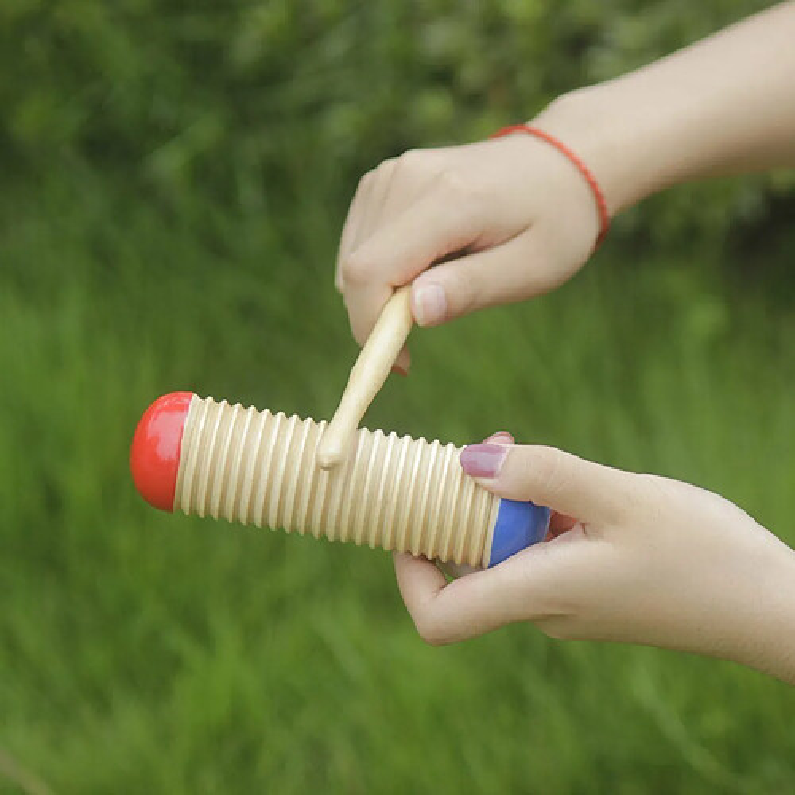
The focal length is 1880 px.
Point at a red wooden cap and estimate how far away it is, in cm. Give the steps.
Location: (159, 449)
Edge pixels: (150, 504), (170, 393)
Size in the image = √((170 - 150)² + (504 - 393)²) = 113 px
Actual size ≈ 4.3 cm
Depth = focal length × actual size / size in the image = 1880 × 4.3 / 113 = 71.5 cm
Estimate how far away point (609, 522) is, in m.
0.730
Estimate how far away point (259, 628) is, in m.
1.125
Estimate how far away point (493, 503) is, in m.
0.719
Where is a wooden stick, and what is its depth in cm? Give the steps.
Location: (368, 376)
Edge pixels: (323, 468), (411, 286)
Size in the image = √((411 - 323)² + (468 - 286)²) = 202 px
Actual size ≈ 8.0 cm
Depth = focal length × actual size / size in the image = 1880 × 8.0 / 202 = 74.5 cm
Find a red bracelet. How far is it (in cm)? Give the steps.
Location: (576, 162)
Edge pixels: (523, 124), (609, 228)
Size in the image = √((609 - 523)² + (228 - 124)²) = 135 px
Actual size ≈ 6.0 cm
Depth = focal length × actual size / size in the image = 1880 × 6.0 / 135 = 83.6 cm
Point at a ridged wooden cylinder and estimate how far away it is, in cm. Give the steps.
Location: (333, 498)
Edge pixels: (183, 450), (495, 520)
Size in the image = √((495 - 183)² + (520 - 450)²) = 320 px
Actual size ≈ 12.2 cm
Depth = focal length × actual size / size in the image = 1880 × 12.2 / 320 = 71.7 cm
